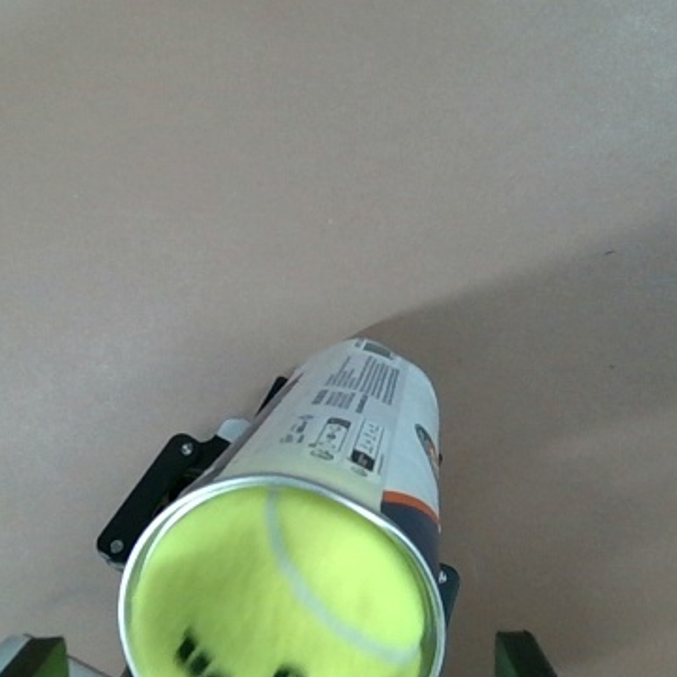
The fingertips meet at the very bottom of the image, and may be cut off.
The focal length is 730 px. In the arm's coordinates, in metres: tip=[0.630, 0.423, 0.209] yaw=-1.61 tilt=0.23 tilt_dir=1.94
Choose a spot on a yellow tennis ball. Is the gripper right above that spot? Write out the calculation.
Yellow tennis ball: at (274, 612)
Where the gripper would land: (282, 646)
Gap right in the image ≈ 0.000 m
Gap up in the image ≈ 0.013 m
Image right, in the arm's axes = (cos(yaw), sin(yaw)) = (cos(-1.61), sin(-1.61)) = (-0.039, -0.999)
Image up, in the arm's axes = (-sin(yaw), cos(yaw)) = (0.999, -0.039)
Move = gap right * image right + gap up * image up = 0.000 * (-0.039, -0.999) + 0.013 * (0.999, -0.039) = (0.013, -0.001) m
Goal = tip + move = (0.630, 0.423) + (0.013, -0.001) = (0.643, 0.422) m
Length of the move = sqrt(0.013^2 + (-0.001)^2) = 0.013 m
Lined up (within 0.02 m)? 0.013 < 0.02, so yes
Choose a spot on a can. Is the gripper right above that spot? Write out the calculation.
Can: at (346, 434)
Where the gripper would land: (282, 646)
Gap right in the image ≈ 0.008 m
Gap up in the image ≈ 0.040 m
Image right, in the arm's axes = (cos(yaw), sin(yaw)) = (cos(-1.61), sin(-1.61)) = (-0.039, -0.999)
Image up, in the arm's axes = (-sin(yaw), cos(yaw)) = (0.999, -0.039)
Move = gap right * image right + gap up * image up = 0.008 * (-0.039, -0.999) + 0.040 * (0.999, -0.039) = (0.040, -0.010) m
Goal = tip + move = (0.630, 0.423) + (0.040, -0.010) = (0.670, 0.413) m
Length of the move = sqrt(0.040^2 + (-0.010)^2) = 0.041 m
Lined up (within 0.02 m)? 0.041 >= 0.02, so no
